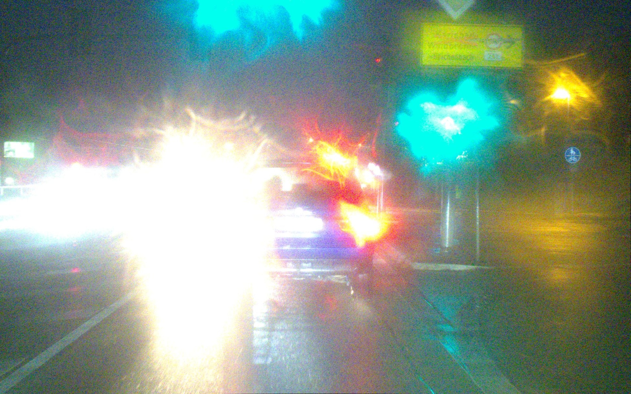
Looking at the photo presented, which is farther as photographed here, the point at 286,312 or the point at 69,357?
the point at 286,312

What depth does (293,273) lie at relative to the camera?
12.5 meters

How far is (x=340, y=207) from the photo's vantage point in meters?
12.5

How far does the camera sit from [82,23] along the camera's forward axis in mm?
34298

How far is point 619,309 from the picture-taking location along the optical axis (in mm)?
12990

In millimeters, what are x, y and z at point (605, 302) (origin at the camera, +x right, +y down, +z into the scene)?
(3480, 1303, 13428)

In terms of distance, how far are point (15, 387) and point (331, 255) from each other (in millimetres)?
5057

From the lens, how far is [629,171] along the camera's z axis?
164 ft

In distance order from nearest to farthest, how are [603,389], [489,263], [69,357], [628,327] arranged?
[603,389] → [69,357] → [628,327] → [489,263]

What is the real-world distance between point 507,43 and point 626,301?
10.1 m

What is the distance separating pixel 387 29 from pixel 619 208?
2649 cm

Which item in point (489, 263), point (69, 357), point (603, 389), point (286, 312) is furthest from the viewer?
point (489, 263)

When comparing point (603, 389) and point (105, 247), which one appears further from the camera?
point (105, 247)

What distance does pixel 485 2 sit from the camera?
22.8 meters

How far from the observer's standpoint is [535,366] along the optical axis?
927 centimetres

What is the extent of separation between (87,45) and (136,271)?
713 inches

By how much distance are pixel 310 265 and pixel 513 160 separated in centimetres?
3115

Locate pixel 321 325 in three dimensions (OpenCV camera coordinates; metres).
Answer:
(0.09, 1.45, 12.34)

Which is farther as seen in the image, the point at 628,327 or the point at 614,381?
the point at 628,327

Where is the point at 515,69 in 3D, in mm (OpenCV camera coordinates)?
(4095, -2481, 22780)

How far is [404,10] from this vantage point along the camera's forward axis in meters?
22.9

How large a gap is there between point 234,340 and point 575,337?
3255mm

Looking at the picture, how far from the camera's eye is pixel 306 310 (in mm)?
12454
